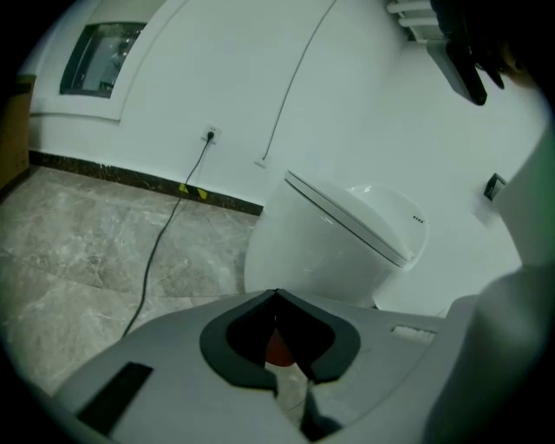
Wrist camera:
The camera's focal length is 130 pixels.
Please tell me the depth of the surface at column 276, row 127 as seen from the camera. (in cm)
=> The camera is 68.4 centimetres from the surface at column 276, row 127.
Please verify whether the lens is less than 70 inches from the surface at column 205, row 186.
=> yes
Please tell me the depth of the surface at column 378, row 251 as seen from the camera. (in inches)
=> The camera is 6.3 inches from the surface at column 378, row 251.
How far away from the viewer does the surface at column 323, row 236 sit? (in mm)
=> Looks like 173 millimetres.
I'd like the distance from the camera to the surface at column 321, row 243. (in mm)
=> Depth: 176 millimetres.
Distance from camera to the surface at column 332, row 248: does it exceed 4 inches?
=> yes
